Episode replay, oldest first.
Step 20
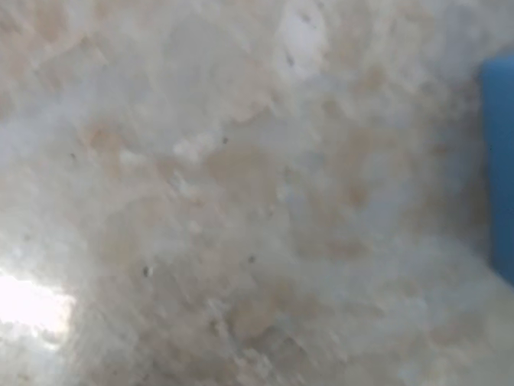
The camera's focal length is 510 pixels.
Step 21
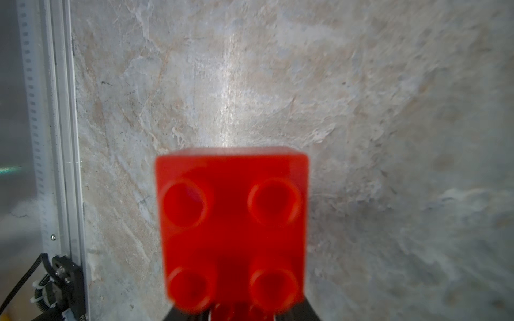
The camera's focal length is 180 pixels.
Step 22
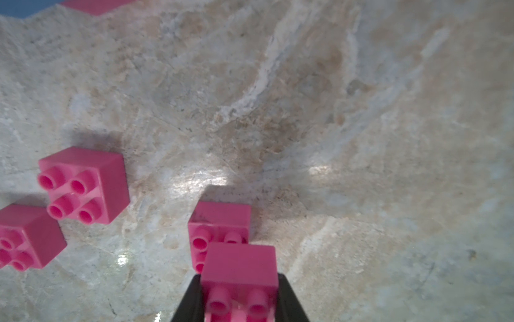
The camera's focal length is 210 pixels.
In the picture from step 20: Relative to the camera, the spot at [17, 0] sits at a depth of 7.2 centimetres.
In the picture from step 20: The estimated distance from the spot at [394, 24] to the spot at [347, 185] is 2.2 centimetres.
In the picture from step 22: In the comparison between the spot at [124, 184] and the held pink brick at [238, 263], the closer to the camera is the held pink brick at [238, 263].
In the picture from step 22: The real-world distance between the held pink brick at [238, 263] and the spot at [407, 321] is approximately 14.0 centimetres.
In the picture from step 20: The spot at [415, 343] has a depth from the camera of 9.1 centimetres.
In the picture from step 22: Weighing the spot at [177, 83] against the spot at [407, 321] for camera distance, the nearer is the spot at [177, 83].
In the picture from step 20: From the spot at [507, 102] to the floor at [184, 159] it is 4.4 centimetres.
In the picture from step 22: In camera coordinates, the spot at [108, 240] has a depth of 13.6 centimetres.
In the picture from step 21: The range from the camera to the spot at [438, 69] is 8.9 centimetres.
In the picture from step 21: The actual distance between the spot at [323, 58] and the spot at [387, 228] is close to 10.2 centimetres.
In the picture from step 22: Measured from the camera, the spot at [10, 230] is 11.2 centimetres away.
